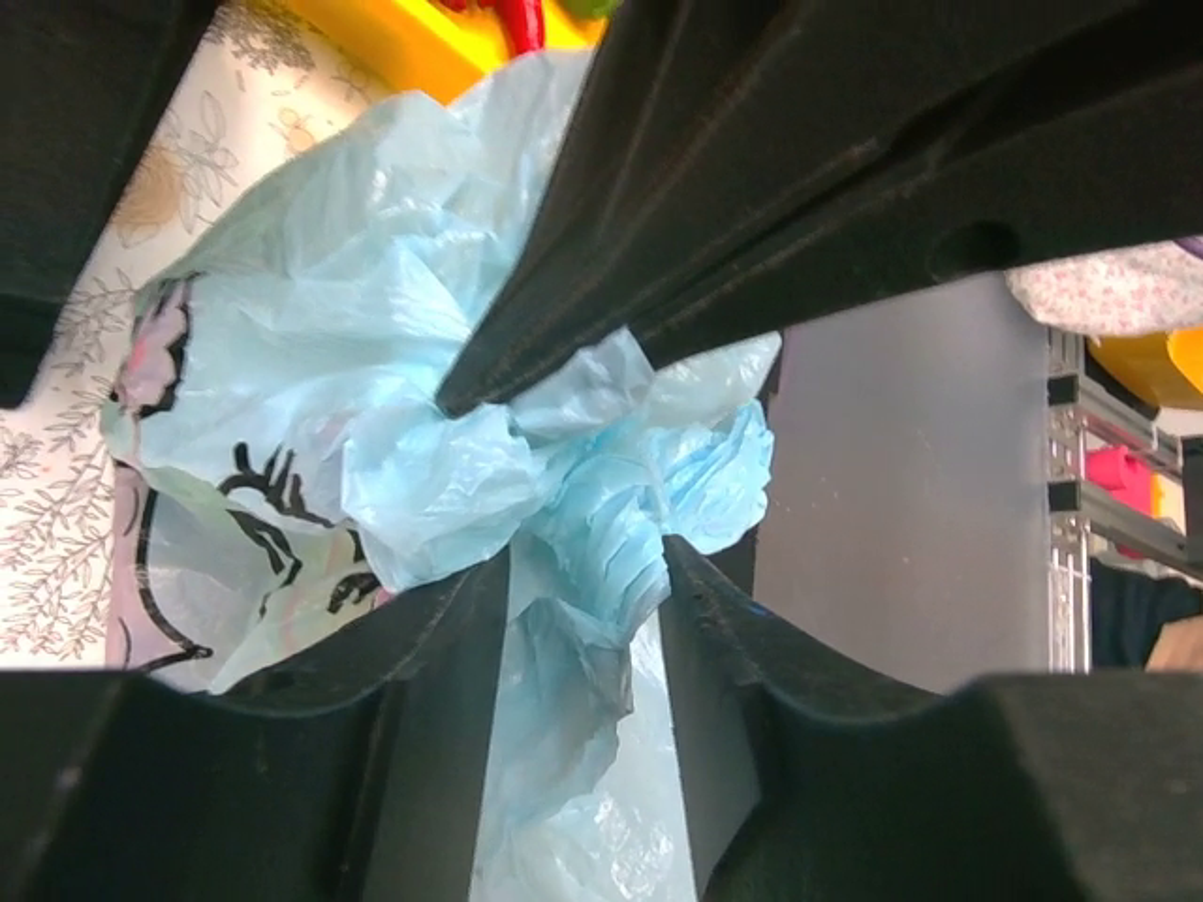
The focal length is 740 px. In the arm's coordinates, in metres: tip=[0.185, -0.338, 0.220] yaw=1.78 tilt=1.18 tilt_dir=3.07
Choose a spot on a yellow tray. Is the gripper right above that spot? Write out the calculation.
Yellow tray: at (427, 47)
Where the gripper would land: (580, 546)
Offset right in the image ≈ 0.010 m, ignoring height (the point only appears left of the landing spot because of the viewpoint)
Offset up in the image ≈ 0.227 m
Image right, in the arm's axes = (cos(yaw), sin(yaw)) = (cos(1.78), sin(1.78)) = (-0.208, 0.978)
Image up, in the arm's axes = (-sin(yaw), cos(yaw)) = (-0.978, -0.208)
Move = offset right × image right + offset up × image up = 0.010 × (-0.208, 0.978) + 0.227 × (-0.978, -0.208) = (-0.224, -0.037) m
New position = tip + move = (0.185, -0.338) + (-0.224, -0.037) = (-0.039, -0.375) m
Length of the move = √((-0.224)² + (-0.037)²) = 0.227 m
Lined up (within 0.02 m)? 0.227 ≥ 0.02, so no
